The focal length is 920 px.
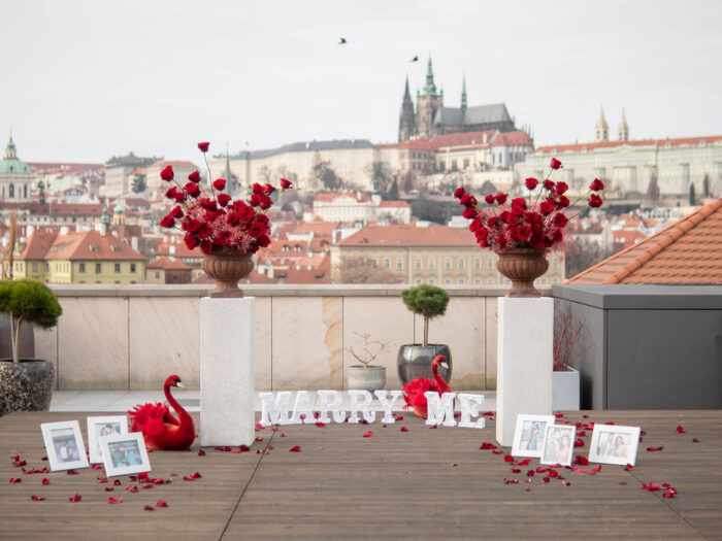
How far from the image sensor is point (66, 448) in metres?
4.19

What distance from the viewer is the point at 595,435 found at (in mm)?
4348

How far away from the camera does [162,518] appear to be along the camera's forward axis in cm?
335

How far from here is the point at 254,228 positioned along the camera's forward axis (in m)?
4.54

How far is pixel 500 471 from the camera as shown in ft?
13.4

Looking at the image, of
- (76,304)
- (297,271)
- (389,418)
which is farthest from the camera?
(297,271)

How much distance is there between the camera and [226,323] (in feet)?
14.8

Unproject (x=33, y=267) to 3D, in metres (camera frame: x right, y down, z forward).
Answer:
(-26.20, -0.25, 73.62)

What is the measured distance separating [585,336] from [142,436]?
4.05 m

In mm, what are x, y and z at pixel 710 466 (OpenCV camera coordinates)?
(1584, 889, 4176)

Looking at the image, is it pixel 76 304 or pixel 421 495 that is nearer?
pixel 421 495

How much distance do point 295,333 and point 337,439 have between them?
14.6 feet

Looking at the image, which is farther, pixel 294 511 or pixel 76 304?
pixel 76 304

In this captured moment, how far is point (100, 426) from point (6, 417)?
4.25 feet

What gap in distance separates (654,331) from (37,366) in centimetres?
441

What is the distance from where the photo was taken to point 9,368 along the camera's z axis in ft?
20.7

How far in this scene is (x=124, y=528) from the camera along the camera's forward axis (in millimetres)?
3229

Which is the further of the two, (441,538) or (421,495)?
(421,495)

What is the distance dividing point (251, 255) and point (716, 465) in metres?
2.43

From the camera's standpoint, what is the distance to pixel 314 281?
235ft

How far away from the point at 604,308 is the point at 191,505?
4075 mm

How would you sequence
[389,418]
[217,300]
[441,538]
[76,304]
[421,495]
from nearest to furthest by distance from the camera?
1. [441,538]
2. [421,495]
3. [217,300]
4. [389,418]
5. [76,304]

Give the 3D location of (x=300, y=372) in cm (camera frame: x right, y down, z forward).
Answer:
(-61, 103, 924)
